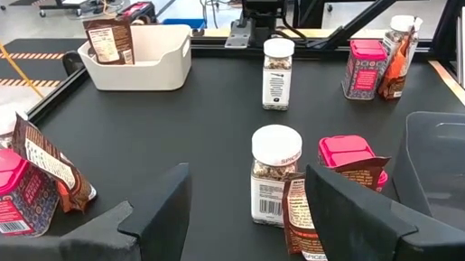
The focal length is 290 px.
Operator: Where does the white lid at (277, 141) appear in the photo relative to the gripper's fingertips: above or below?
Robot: In the photo, the white lid at (277, 141) is above the gripper's fingertips.
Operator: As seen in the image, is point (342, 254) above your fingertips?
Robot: No.
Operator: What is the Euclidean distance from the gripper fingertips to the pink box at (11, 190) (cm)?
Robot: Distance from the fingertips to the pink box at (11, 190): 27.3 cm.
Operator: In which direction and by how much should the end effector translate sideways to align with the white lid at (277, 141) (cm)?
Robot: The arm's lateral step to align the jaws with the white lid at (277, 141) is 4.1 cm right.
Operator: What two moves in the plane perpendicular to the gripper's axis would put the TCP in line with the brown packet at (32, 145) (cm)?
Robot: To center the brown packet at (32, 145) on the tool axis, the gripper moves 20.5 cm left and 6.2 cm down.
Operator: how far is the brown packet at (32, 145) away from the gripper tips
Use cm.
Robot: Right now, the brown packet at (32, 145) is 27.9 cm from the gripper tips.
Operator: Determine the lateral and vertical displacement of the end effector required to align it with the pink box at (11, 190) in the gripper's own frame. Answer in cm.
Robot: To center the pink box at (11, 190) on the tool axis, the gripper moves 21.2 cm left and 9.3 cm down.
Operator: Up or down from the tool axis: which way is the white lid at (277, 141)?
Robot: In the gripper's own frame, the vertical direction toward the white lid at (277, 141) is down.
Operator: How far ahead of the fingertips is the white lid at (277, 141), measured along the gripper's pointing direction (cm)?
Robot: Measured along the approach axis, the fingertips are short of the white lid at (277, 141) by 15.0 cm.
